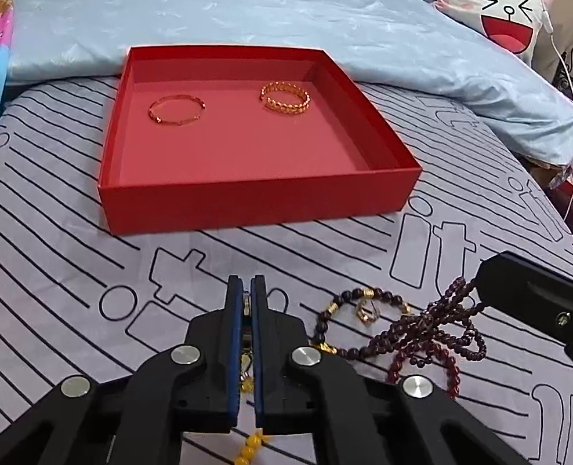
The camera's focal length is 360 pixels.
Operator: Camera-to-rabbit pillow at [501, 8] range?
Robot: About 80.7 centimetres
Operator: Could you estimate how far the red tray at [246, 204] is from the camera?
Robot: About 24.3 centimetres
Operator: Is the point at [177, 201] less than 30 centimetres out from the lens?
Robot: Yes
